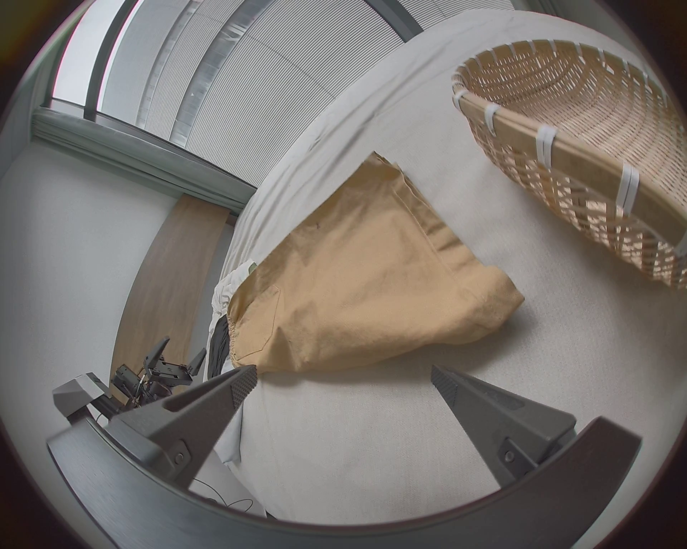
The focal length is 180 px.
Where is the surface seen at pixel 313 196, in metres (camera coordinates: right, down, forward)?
(-0.063, -0.169, 0.379)

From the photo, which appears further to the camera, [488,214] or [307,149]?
[307,149]

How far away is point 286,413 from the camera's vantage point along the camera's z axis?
9.25 inches

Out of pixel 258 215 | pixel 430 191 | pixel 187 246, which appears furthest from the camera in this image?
pixel 187 246

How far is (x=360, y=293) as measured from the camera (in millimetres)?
154

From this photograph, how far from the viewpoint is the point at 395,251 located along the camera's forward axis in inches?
6.53

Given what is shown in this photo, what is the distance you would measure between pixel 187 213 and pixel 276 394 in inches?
52.42

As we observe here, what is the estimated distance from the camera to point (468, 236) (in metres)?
0.133

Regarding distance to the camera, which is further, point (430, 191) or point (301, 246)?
point (301, 246)

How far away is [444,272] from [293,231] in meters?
0.233

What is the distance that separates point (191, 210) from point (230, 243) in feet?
1.266

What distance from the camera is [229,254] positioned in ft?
3.252

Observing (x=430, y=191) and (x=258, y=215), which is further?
(x=258, y=215)

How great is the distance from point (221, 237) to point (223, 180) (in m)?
0.393

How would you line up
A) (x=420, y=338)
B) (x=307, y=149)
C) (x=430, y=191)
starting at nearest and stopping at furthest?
(x=420, y=338) < (x=430, y=191) < (x=307, y=149)

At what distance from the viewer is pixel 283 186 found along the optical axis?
578 mm

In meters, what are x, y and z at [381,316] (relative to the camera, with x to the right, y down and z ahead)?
(0.027, 0.029, 0.126)

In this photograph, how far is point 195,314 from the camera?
82.8 centimetres

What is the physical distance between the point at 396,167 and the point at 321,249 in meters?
0.144

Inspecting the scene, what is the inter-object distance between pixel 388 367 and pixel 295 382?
15.7cm

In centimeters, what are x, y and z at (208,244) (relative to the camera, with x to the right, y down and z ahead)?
(-86.8, -19.8, 102.8)

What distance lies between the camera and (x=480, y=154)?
5.46 inches

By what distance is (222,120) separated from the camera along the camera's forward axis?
2.550 ft
